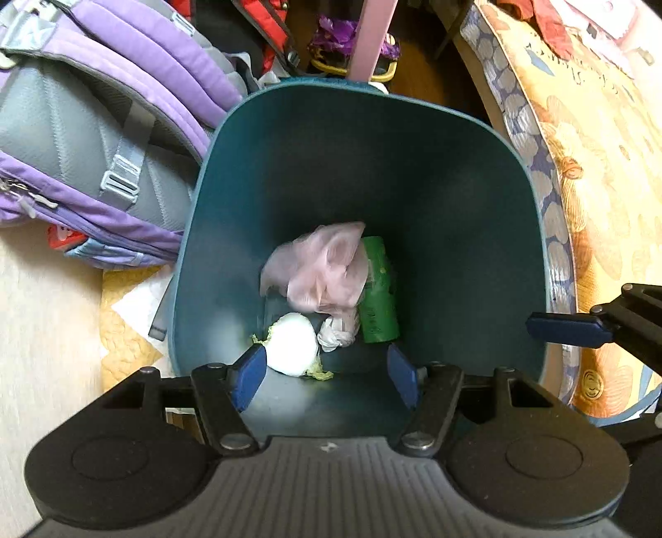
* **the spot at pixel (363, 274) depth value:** 368 millimetres.
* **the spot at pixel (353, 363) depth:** 412 millimetres.
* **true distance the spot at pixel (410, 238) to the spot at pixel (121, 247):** 337 millimetres.
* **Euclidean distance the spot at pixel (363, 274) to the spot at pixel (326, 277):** 50 millimetres.
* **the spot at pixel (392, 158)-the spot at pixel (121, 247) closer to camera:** The spot at pixel (392, 158).
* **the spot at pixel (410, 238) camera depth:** 364 millimetres.
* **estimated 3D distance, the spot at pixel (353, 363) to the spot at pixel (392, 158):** 275 millimetres.
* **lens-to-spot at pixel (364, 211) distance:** 336 millimetres.
